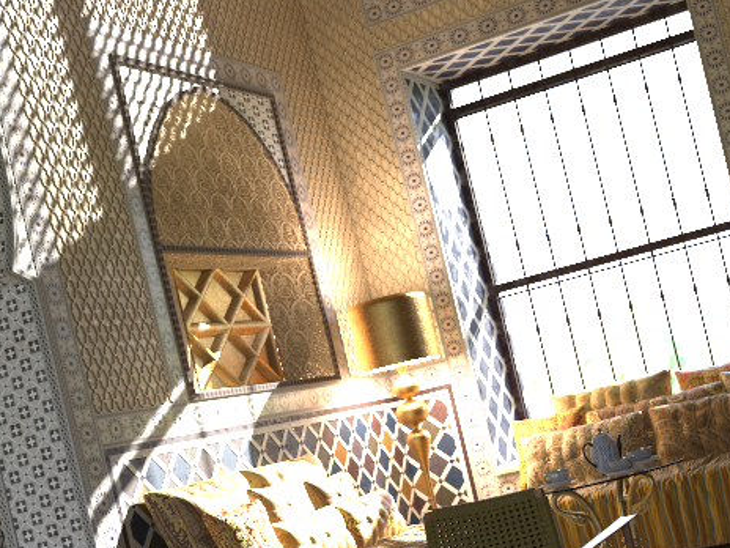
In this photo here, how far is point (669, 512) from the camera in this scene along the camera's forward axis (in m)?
11.0

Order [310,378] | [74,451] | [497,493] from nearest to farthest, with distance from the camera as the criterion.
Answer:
1. [74,451]
2. [310,378]
3. [497,493]

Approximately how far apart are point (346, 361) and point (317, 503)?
233cm

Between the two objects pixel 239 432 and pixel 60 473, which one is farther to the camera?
pixel 239 432

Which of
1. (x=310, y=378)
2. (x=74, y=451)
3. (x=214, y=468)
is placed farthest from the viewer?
(x=310, y=378)

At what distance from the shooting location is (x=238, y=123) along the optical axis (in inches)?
483

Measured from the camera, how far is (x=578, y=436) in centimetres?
1203

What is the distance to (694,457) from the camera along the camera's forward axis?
11.6 metres

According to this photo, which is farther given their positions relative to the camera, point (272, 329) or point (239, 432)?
point (272, 329)

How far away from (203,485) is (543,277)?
17.0 ft

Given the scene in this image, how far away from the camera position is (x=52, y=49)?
1015 centimetres

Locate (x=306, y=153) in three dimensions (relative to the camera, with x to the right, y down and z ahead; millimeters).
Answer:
(-544, -1119, 13309)

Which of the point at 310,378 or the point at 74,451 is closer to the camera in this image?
the point at 74,451

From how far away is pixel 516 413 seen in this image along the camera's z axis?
14056 mm

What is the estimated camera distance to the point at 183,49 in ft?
38.6

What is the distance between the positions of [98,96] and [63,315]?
190cm

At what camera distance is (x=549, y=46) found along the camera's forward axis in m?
14.0

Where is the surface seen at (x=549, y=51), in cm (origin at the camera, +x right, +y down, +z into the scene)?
(184, -220, 1395)

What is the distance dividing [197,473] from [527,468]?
3.35 m

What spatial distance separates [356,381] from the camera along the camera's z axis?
42.5ft

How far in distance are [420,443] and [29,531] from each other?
168 inches

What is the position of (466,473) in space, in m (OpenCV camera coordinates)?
(0.97, 1.91, 13.28)

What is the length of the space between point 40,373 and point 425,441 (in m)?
4.35
